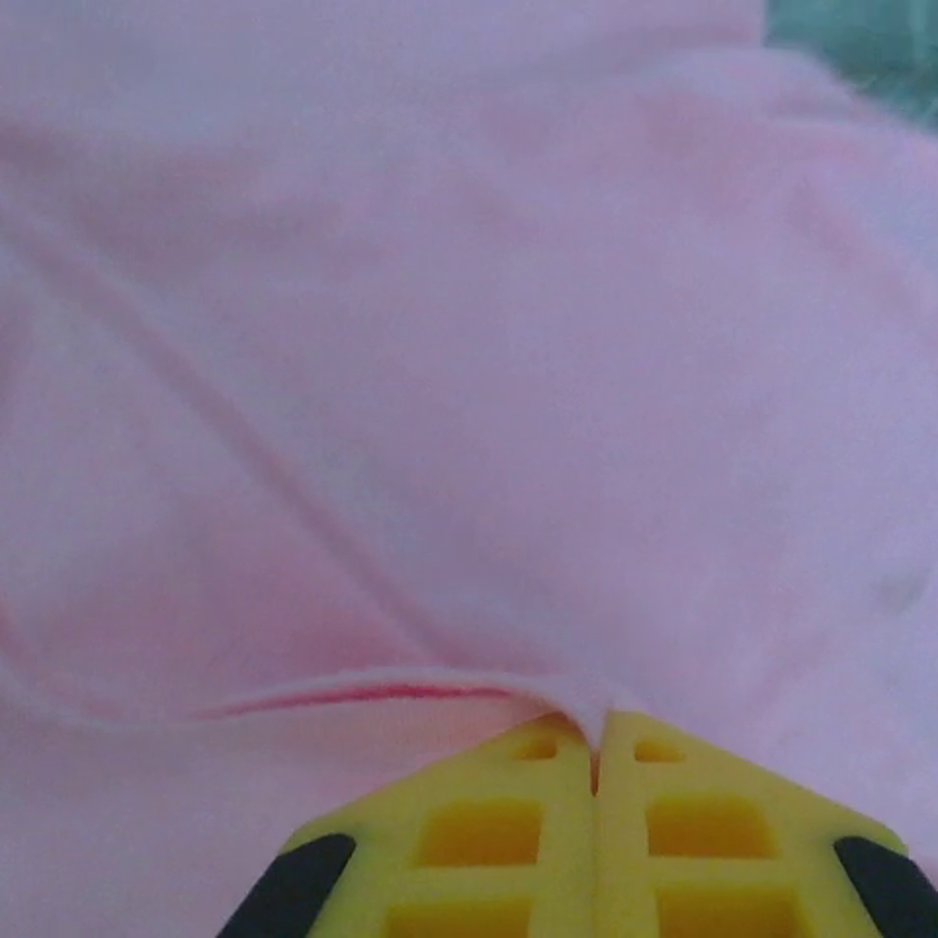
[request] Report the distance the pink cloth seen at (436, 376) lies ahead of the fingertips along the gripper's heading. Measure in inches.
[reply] 2.4 inches in the pointing direction.
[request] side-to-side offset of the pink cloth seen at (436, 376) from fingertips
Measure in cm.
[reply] Estimate: 2.8 centimetres left.
